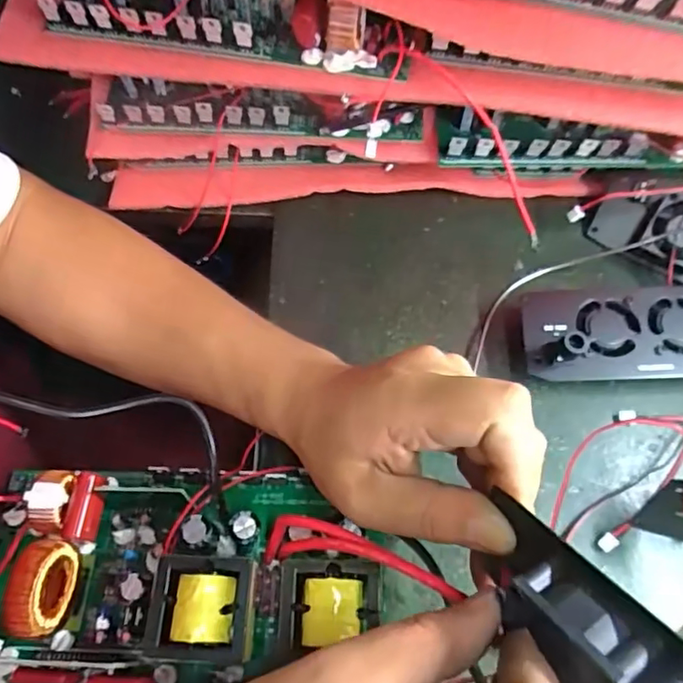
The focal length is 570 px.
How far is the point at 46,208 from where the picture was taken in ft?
1.112

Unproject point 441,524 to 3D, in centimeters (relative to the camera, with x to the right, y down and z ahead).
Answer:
(3.8, 6.9, 21.5)

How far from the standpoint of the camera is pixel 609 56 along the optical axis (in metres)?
0.303

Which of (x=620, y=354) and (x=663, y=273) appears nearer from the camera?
(x=620, y=354)

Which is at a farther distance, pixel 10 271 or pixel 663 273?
pixel 663 273

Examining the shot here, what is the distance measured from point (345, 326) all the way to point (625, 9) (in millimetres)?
226

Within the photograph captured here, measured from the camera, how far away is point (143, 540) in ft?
0.984

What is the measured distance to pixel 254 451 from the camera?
32.6 cm

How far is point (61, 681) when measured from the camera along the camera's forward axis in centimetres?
25.9

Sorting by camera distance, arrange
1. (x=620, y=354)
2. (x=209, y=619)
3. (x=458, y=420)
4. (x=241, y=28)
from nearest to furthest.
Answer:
(x=458, y=420)
(x=209, y=619)
(x=241, y=28)
(x=620, y=354)

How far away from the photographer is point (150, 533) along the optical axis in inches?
11.85

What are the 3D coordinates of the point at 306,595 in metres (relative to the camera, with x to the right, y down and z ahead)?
(-0.016, 0.117, 0.261)

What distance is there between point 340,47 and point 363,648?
29.1cm

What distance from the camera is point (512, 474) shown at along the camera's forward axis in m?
0.195

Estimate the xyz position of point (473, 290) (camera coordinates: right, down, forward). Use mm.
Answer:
(88, -34, 380)

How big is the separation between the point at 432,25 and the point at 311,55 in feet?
0.256

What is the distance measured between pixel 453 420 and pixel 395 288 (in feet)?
0.627

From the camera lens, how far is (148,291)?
31.2 centimetres

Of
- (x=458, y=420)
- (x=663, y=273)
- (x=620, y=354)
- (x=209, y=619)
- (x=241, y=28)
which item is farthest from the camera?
(x=663, y=273)

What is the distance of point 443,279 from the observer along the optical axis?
38.4 cm

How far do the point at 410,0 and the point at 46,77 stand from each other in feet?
0.932

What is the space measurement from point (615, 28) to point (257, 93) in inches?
8.19

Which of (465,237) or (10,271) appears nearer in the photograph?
(10,271)
